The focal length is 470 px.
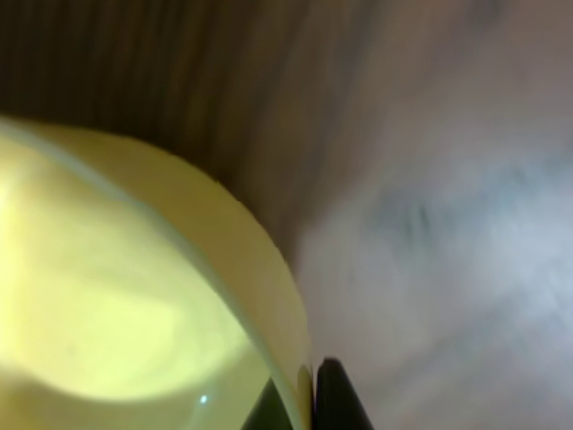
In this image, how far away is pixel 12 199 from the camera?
0.122 meters

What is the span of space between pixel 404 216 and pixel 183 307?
0.063 m

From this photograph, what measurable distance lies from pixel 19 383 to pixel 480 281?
0.135 m

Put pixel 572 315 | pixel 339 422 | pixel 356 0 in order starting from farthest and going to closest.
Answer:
1. pixel 572 315
2. pixel 356 0
3. pixel 339 422

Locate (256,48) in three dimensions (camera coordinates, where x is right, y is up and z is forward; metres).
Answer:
(-0.006, 0.036, 0.103)

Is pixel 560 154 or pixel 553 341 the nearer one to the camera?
pixel 560 154

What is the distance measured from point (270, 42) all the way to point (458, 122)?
0.046 meters

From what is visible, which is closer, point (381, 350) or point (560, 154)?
point (560, 154)

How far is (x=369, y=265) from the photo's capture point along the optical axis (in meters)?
0.122

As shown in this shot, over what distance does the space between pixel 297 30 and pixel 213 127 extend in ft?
0.096

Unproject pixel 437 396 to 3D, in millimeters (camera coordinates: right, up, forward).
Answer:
(46, -55, 137)

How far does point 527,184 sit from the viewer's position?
108 millimetres

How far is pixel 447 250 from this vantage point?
0.386 feet

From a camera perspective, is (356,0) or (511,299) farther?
(511,299)

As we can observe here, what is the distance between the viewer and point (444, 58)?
10.0 cm

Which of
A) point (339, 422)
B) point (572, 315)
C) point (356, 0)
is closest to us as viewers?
point (339, 422)

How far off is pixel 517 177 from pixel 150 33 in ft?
0.296

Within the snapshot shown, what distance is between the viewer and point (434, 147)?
0.108 m

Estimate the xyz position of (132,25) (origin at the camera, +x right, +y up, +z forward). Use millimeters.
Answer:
(-34, 42, 105)

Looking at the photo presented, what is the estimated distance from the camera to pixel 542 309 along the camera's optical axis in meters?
0.121

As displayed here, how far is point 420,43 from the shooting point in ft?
0.325

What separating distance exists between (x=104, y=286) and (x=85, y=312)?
11 millimetres

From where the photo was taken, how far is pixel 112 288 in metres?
0.127
